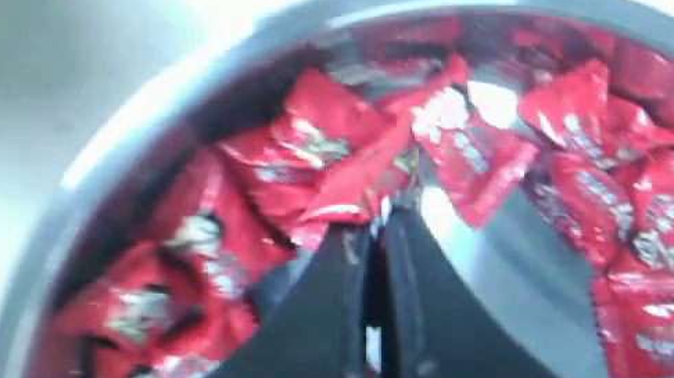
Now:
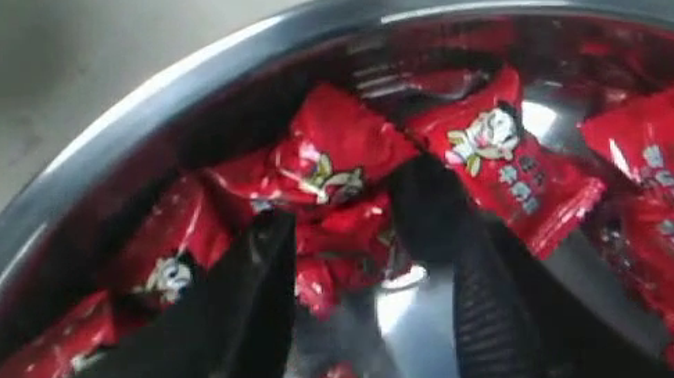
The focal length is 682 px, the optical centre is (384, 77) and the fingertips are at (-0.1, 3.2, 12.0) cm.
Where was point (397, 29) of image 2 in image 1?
[363, 26]
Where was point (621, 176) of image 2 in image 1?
[549, 140]
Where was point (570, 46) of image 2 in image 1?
[504, 36]
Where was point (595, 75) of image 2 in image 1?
[525, 59]
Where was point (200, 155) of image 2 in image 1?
[212, 134]
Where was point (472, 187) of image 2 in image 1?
[434, 154]
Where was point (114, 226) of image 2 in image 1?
[145, 195]
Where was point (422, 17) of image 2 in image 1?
[383, 16]
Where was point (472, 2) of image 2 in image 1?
[422, 2]
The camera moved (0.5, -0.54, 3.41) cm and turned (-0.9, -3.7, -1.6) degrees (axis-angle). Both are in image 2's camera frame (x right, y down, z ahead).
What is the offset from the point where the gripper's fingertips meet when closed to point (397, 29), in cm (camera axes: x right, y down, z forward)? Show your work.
Match in image 1: (363, 26)
Lens distortion: small
Corrected for the turn = (363, 26) rotated by (0.9, 3.7, 1.6) degrees = (409, 15)
Shift in y = 15 − 29 = -14 px
Pixels from centre = 15 − 77 = -62 px
Depth = (focal length × move down − pixels from centre × move ahead) / shift = (682 × (-0.54) − (-62) × 3.41) / (-14) = (-368.28 − (-211.42)) / (-14) = -156.86 / (-14) = 11.2 cm
Right of the camera = (x − centre x) × depth / focal length = (397 − 384) × 11.2 / 682 = 0.2 cm
Down from the camera = (y − centre y) × depth / focal length = (29 − 77) × 11.2 / 682 = -0.8 cm
Offset = (right, down, depth) − fingertips = (0.2, -0.8, 11.2) − (-0.1, 3.2, 12.0) = (0.3, -4.0, -0.8) cm
Would closing now pinch that exact spot? no
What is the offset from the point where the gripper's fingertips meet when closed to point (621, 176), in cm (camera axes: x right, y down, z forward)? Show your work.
Match in image 1: (549, 140)
Lens distortion: small
Corrected for the turn = (549, 140) rotated by (0.9, 3.7, 1.6) degrees = (594, 136)
Shift in y = 136 − 176 = -40 px
Pixels from centre = 136 − 77 = 59 px
Depth = (focal length × move down − pixels from centre × move ahead) / shift = (682 × (-0.54) − 59 × 3.41) / (-40) = (-368.28 − 201.19) / (-40) = -569.47 / (-40) = 14.2 cm
Right of the camera = (x − centre x) × depth / focal length = (621 − 384) × 14.2 / 682 = 4.9 cm
Down from the camera = (y − centre y) × depth / focal length = (176 − 77) × 14.2 / 682 = 2.1 cm
Offset = (right, down, depth) − fingertips = (4.9, 2.1, 14.2) − (-0.1, 3.2, 12.0) = (5.0, -1.1, 2.2) cm
Would closing now pinch that exact spot? no
